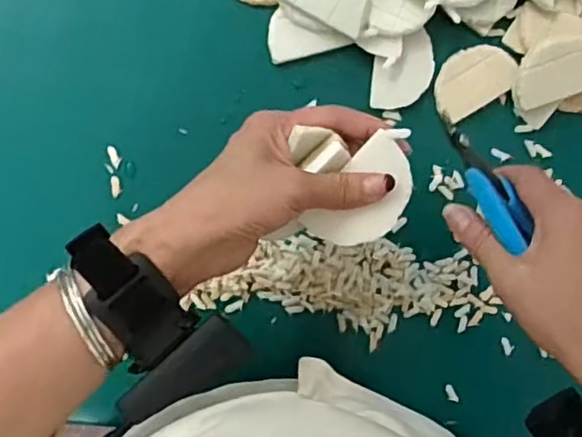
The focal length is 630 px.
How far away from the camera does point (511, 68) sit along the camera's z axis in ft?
1.477

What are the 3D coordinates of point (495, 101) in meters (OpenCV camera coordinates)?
(0.155, -0.088, 0.461)

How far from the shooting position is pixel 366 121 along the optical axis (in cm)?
35.7

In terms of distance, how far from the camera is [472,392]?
463 mm

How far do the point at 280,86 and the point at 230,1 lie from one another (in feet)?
0.220

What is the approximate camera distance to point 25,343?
0.300 meters

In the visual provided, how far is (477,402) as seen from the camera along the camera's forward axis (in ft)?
1.513

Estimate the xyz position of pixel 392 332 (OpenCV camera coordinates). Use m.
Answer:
(0.077, 0.086, 0.462)

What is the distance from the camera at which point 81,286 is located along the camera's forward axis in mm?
311

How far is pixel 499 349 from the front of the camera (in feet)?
1.524

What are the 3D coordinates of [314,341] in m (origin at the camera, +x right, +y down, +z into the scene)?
(0.019, 0.092, 0.462)

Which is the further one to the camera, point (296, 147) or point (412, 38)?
point (412, 38)

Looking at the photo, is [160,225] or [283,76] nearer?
[160,225]

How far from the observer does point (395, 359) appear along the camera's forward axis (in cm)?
46.4

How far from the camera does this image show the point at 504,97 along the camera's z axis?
0.457 metres

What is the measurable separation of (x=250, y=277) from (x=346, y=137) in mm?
144

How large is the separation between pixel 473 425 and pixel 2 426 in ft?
1.049

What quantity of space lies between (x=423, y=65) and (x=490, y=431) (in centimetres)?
27.8

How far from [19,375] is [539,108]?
372mm

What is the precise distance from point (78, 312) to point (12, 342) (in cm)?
3.0
